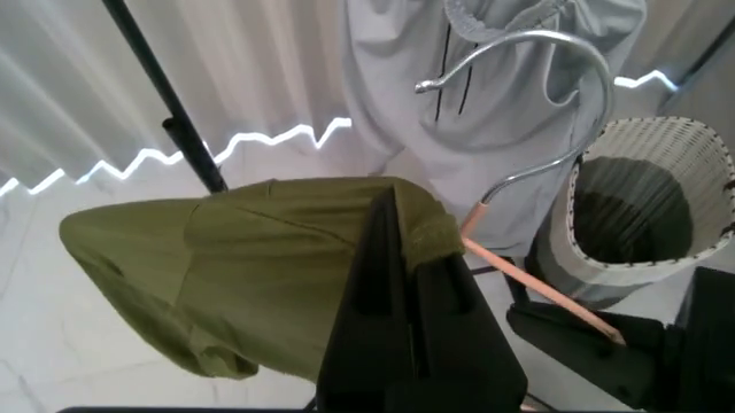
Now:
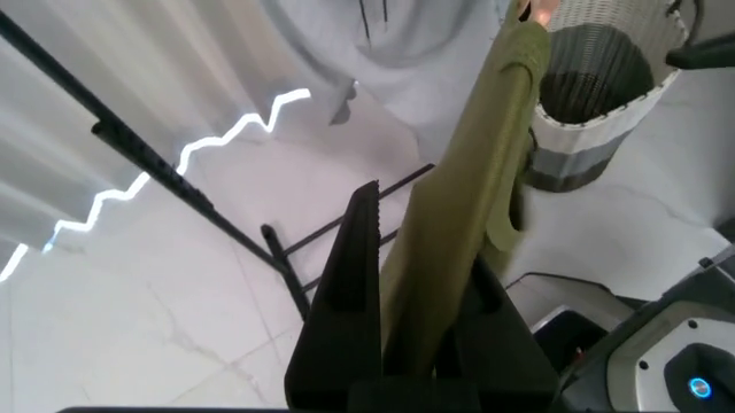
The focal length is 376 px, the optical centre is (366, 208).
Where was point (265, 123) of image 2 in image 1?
[316, 139]
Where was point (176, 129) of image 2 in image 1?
[235, 118]
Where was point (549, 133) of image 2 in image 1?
[571, 258]
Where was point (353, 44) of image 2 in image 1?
[418, 119]
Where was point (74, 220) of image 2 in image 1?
[113, 166]
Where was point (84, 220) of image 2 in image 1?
[122, 169]
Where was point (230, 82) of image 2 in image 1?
[298, 93]
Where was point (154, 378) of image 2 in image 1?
[127, 339]
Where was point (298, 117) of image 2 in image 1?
[346, 144]
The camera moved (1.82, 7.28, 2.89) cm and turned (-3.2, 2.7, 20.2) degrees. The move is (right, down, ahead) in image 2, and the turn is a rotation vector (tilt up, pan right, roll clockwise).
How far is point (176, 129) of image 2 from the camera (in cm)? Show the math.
Match in image 1: (235, 118)
Lens distortion: small
Without the rotation = (235, 118) rotated by (3.2, -2.7, -20.2) degrees = (186, 150)
Shift in y = 150 - 129 = 21 px
Pixels from centre = 150 - 208 = -58 px
Depth = (focal length × move down - pixels from centre × move ahead) / shift = (376 × 7.28 - (-58) × 2.89) / 21 = (2737.28 - (-167.62)) / 21 = 2904.9 / 21 = 138.3 cm
